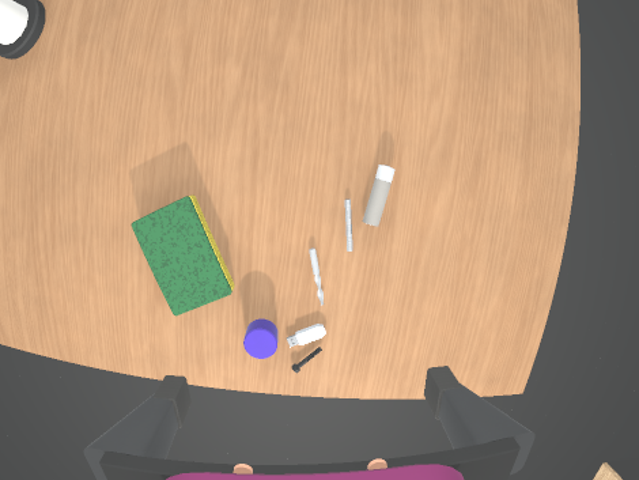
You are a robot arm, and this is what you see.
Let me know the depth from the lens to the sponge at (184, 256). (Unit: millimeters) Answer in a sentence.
That's 374 millimetres.
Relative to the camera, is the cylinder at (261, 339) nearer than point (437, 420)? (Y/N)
Y
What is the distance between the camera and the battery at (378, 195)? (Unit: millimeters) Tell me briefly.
About 388 millimetres from the camera.
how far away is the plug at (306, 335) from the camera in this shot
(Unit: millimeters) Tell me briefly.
Estimated at 419 millimetres.
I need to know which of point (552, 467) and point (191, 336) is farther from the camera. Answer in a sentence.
Point (552, 467) sits farther back.
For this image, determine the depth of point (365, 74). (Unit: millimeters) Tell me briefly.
About 380 millimetres.
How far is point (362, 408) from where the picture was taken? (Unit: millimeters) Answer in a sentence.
That's 1294 millimetres.
